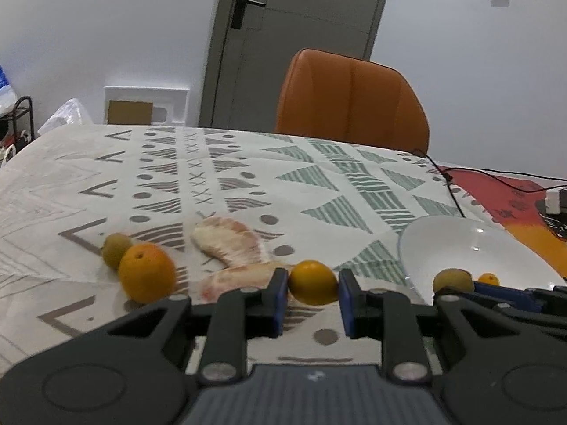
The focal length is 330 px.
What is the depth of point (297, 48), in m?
1.588
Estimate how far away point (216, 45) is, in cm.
144.2
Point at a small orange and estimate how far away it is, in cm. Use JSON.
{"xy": [313, 282], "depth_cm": 13.6}
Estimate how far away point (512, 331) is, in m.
0.070
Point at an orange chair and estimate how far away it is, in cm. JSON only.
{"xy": [352, 99], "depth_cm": 85.7}
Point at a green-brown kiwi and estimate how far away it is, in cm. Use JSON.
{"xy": [115, 249], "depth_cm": 20.2}
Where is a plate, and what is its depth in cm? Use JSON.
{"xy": [464, 244], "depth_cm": 32.0}
